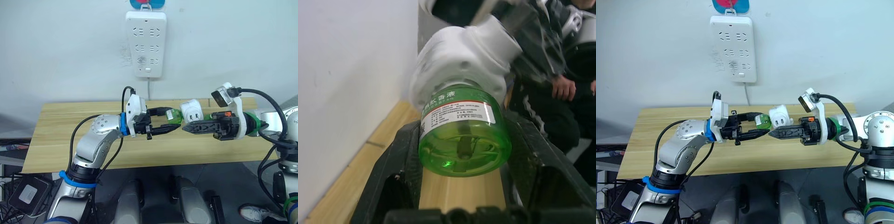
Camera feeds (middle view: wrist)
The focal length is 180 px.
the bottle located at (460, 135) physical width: 3.7cm
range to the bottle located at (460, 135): 7.1cm
